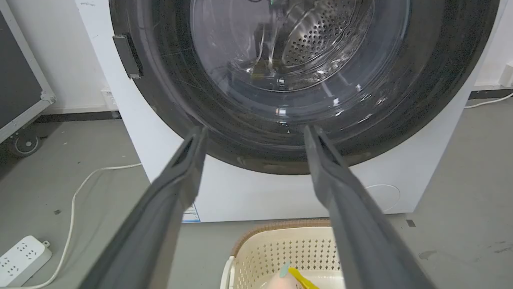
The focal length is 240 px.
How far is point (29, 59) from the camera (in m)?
0.87
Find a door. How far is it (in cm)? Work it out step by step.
Location: (444, 69)
Opposite edges: (121, 59), (478, 59)
Span in pixels = 478 - 121 = 357 px
True span ≈ 48.2 cm
Distance from the camera = focal length * true span / span in pixels = 240 * 48.2 / 357 = 32.4 cm
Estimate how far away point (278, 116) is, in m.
0.44
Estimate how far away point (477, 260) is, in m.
0.51
